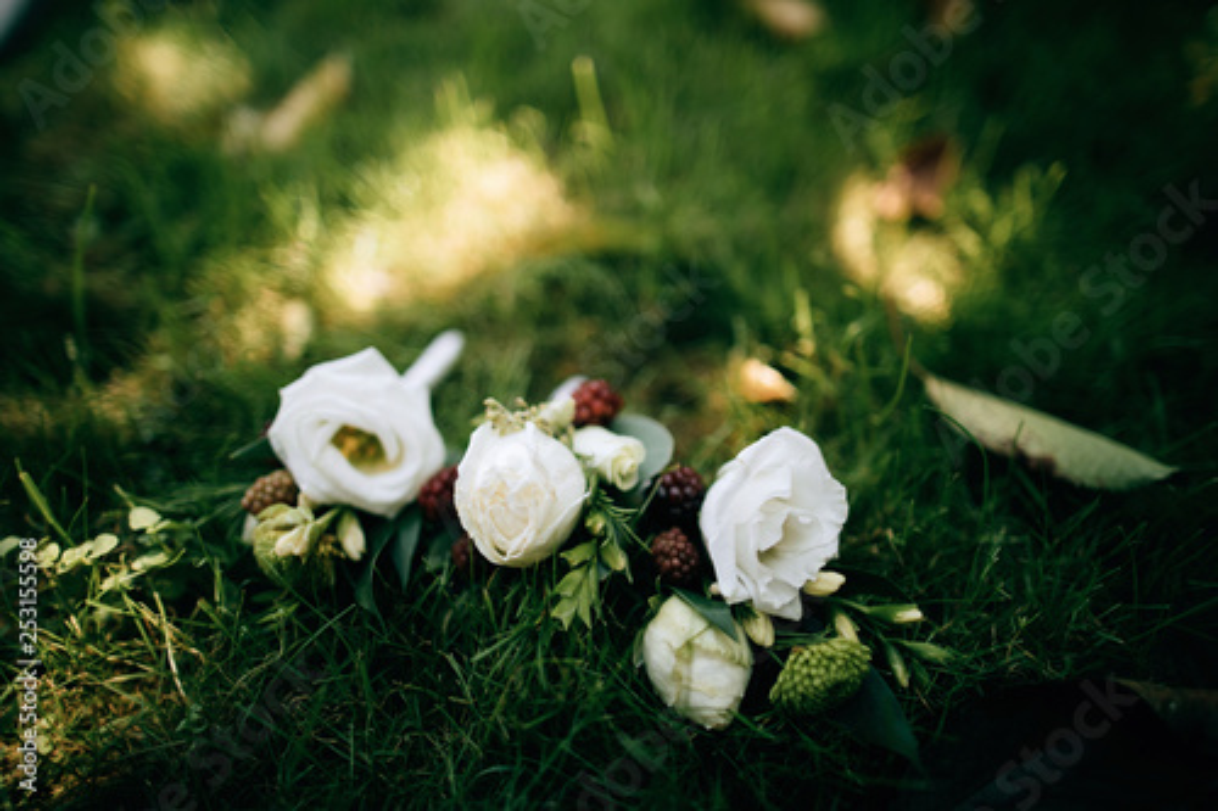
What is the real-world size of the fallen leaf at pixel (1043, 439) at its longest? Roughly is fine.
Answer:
~0.09 m.
